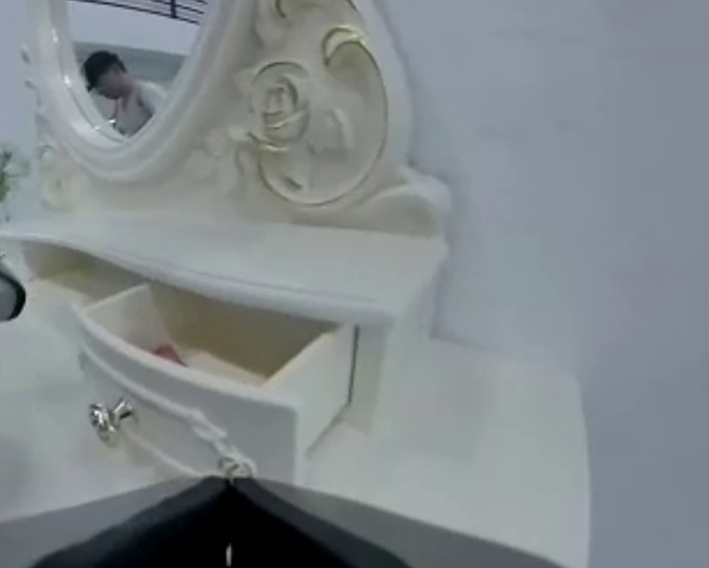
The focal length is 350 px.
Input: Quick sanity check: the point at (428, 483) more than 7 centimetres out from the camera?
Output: Yes
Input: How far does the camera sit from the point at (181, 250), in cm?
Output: 21.8 centimetres
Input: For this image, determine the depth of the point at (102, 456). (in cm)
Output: 14.9 centimetres
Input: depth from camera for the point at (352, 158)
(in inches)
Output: 10.3 inches
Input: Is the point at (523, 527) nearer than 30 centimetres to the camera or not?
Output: Yes
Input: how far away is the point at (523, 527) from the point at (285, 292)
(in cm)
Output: 16.1 centimetres
